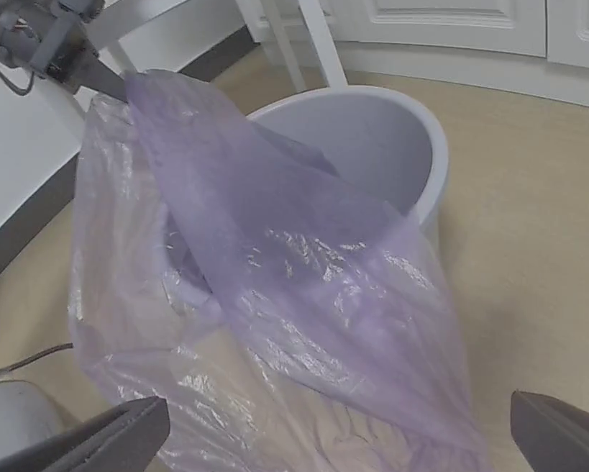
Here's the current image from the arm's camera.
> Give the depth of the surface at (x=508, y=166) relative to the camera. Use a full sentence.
The depth of the surface at (x=508, y=166) is 49.1 centimetres.
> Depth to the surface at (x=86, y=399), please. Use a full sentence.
The range from the camera to the surface at (x=86, y=399) is 52.3 centimetres.
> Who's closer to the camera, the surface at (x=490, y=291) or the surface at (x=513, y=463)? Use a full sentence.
In the comparison between the surface at (x=490, y=291) and the surface at (x=513, y=463), the closer to the camera is the surface at (x=513, y=463).
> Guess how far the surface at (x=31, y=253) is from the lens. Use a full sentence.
Measured from the camera, the surface at (x=31, y=253) is 92.1 centimetres away.
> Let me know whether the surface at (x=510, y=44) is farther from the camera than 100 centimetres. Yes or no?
No.
